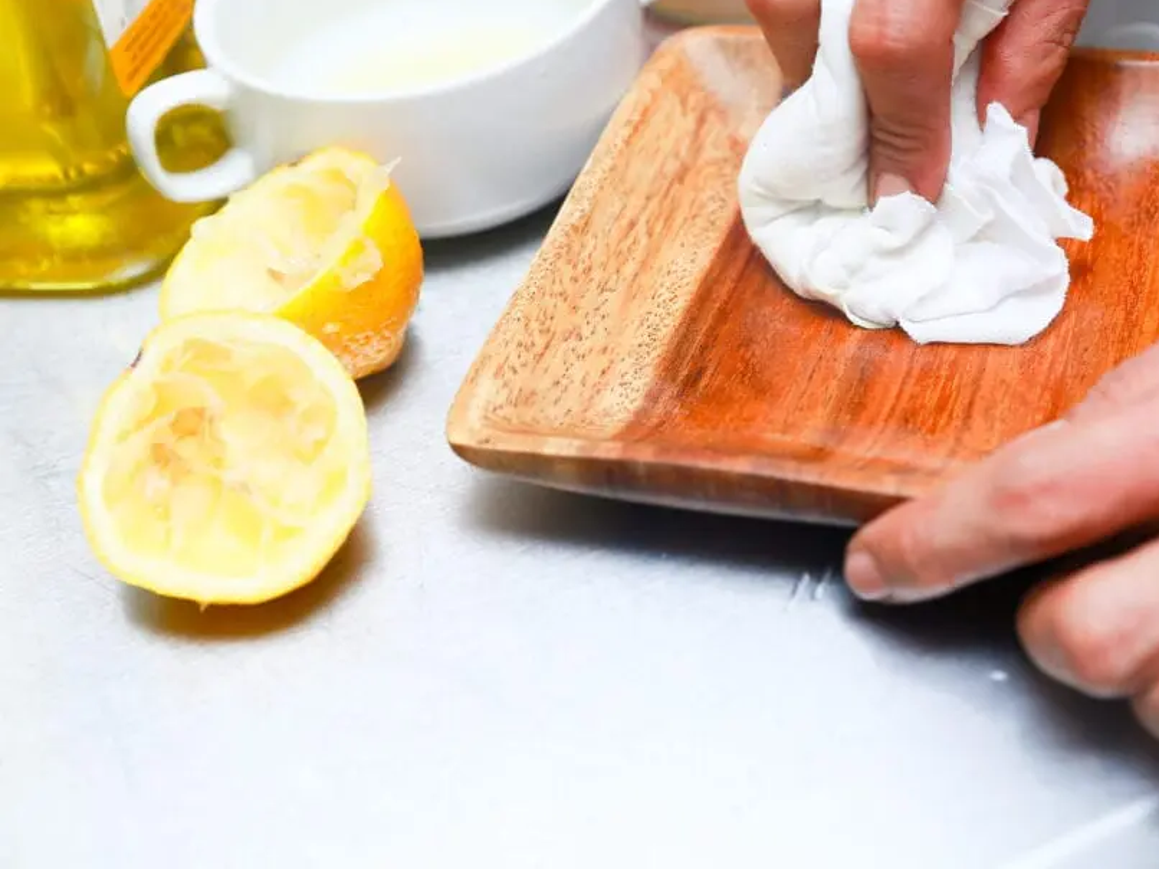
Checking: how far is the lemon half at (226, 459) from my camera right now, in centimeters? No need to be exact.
47 centimeters
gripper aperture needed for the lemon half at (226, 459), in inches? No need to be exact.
2 inches
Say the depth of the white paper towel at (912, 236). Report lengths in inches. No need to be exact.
20 inches
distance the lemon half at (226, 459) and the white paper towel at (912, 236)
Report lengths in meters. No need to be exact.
0.15 meters
